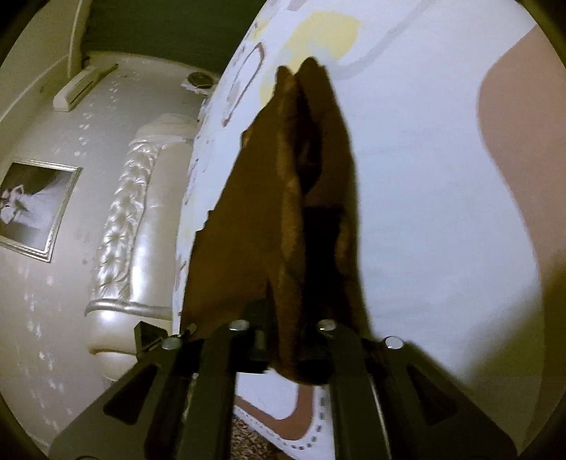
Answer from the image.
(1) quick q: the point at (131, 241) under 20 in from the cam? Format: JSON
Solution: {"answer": false}
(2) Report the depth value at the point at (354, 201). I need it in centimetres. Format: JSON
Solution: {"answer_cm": 11.3}
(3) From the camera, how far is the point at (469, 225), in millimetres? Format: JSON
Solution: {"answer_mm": 58}
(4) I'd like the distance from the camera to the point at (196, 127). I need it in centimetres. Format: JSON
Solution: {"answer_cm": 155.1}
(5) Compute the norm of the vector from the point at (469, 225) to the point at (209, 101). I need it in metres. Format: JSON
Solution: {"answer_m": 1.779}
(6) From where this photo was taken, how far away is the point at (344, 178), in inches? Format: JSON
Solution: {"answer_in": 4.7}
